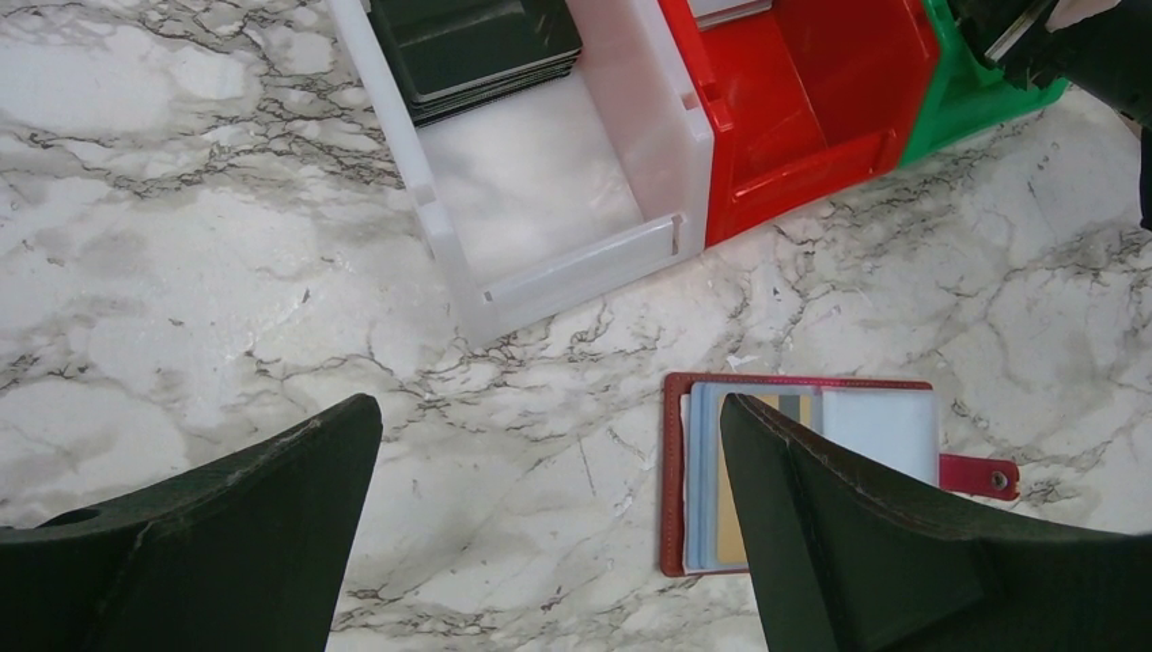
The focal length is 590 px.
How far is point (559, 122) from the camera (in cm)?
30.2
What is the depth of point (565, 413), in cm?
29.6
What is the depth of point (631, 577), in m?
0.298
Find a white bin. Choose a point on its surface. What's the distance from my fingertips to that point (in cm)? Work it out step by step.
Where the fingertips would meet: pixel (552, 407), depth ≈ 14.9 cm
White bin: pixel (557, 179), depth ≈ 30.0 cm
Forward = object depth - fingertip depth = 30.0 - 14.9 = 15.1 cm
Right of the fingertips ≈ -0.5 cm
Down from the fingertips ≈ -9.7 cm
Straight-line distance = sqrt(forward^2 + right^2 + down^2) = sqrt(15.1^2 + (-0.5)^2 + (-9.7)^2) = 18.0 cm
